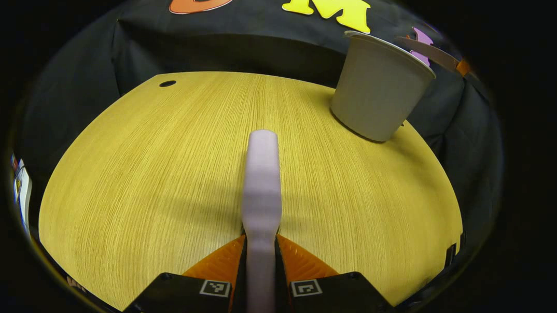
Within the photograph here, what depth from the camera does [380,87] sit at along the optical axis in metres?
0.232

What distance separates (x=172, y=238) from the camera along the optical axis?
0.395 ft

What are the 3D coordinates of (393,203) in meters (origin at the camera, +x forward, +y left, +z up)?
(0.217, -0.198, -0.084)

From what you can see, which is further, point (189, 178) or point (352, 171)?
point (352, 171)

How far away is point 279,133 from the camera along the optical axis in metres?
0.268

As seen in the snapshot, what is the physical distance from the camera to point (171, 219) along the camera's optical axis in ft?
0.440

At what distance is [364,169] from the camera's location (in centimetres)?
25.4

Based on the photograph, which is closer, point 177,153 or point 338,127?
point 177,153

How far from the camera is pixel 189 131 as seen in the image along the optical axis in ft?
0.758

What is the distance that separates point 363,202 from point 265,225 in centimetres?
16.0

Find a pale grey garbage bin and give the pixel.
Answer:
(378, 87)

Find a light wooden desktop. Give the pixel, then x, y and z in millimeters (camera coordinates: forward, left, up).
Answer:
(151, 178), at (159, 160, -28)

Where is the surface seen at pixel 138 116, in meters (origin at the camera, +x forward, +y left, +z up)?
(0.235, 0.282, 0.104)

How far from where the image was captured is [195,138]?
22.4cm

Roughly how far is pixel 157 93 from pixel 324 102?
1.432ft

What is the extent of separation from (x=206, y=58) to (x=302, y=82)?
13.61 inches

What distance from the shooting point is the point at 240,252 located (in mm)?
100

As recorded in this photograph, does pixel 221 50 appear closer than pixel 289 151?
No

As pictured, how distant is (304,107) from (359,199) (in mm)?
254
